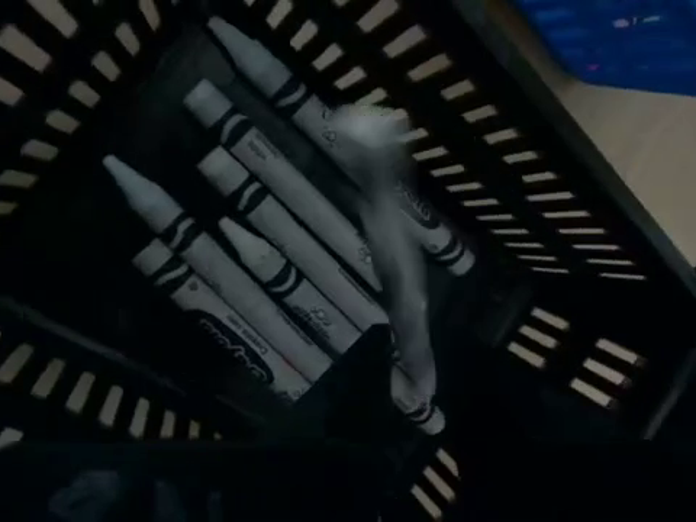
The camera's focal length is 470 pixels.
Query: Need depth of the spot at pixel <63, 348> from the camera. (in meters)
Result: 0.110 meters
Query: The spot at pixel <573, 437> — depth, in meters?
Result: 0.056 meters
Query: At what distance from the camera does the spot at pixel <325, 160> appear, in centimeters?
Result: 12.3 centimeters
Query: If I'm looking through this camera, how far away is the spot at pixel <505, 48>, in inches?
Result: 3.1 inches
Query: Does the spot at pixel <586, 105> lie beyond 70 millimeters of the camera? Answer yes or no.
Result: yes
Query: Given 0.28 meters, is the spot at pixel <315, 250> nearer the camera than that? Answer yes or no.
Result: yes
